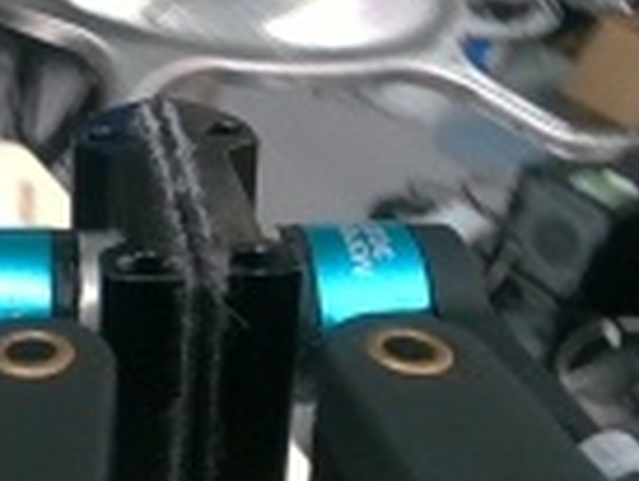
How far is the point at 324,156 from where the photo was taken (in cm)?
237.9

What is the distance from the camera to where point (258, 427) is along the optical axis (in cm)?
8.8

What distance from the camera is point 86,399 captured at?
2.57 inches

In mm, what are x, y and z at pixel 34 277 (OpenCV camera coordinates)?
(-25, 4, 88)

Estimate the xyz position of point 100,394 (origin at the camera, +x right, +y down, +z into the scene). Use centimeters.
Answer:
(-1.4, 1.0, 6.6)

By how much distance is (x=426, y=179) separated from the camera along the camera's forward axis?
2.401m

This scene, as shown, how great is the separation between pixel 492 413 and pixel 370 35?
80 millimetres

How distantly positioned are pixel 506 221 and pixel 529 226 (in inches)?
1.77

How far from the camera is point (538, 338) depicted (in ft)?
5.952

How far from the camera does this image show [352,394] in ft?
0.234

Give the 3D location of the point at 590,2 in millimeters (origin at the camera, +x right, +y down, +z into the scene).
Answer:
(763, -706, 3221)

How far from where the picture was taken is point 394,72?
0.455ft

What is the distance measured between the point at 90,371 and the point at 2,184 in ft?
2.525

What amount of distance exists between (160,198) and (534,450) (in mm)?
42

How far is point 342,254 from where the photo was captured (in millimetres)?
93

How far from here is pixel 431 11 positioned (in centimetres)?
15.0

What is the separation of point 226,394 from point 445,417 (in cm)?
2.3

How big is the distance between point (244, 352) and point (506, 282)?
5.819ft
